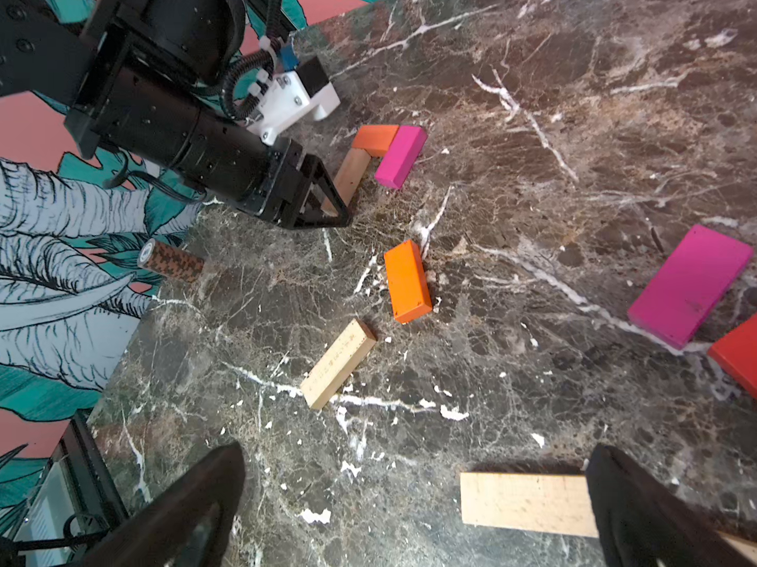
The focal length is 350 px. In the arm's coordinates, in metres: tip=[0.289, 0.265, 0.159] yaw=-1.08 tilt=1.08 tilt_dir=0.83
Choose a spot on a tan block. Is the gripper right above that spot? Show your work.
Tan block: at (523, 504)
Where the gripper would land: (538, 472)
Gap right in the picture ≈ -0.010 m
Gap up in the picture ≈ -0.015 m
Picture right, in the arm's axes = (cos(yaw), sin(yaw)) = (cos(-1.08), sin(-1.08)) = (0.471, -0.882)
Picture up, in the arm's axes = (-sin(yaw), cos(yaw)) = (0.882, 0.471)
Move = gap right × picture right + gap up × picture up = -0.010 × (0.471, -0.882) + (-0.015) × (0.882, 0.471) = (-0.018, 0.002) m
Goal = tip + move = (0.289, 0.265) + (-0.018, 0.002) = (0.271, 0.267) m
Distance to move = √((-0.018)² + 0.002²) = 0.018 m
Lined up (within 0.02 m)? 0.018 < 0.02, so yes
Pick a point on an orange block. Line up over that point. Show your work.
Orange block: at (406, 282)
Where the gripper would land: (538, 472)
Gap right in the picture ≈ -0.084 m
Gap up in the picture ≈ 0.127 m
Picture right, in the arm's axes = (cos(yaw), sin(yaw)) = (cos(-1.08), sin(-1.08)) = (0.471, -0.882)
Picture up, in the arm's axes = (-sin(yaw), cos(yaw)) = (0.882, 0.471)
Move = gap right × picture right + gap up × picture up = -0.084 × (0.471, -0.882) + 0.127 × (0.882, 0.471) = (0.072, 0.134) m
Goal = tip + move = (0.289, 0.265) + (0.072, 0.134) = (0.361, 0.399) m
Distance to move = √(0.072² + 0.134²) = 0.152 m
Lined up already (within 0.02 m)? 0.152 ≥ 0.02, so no
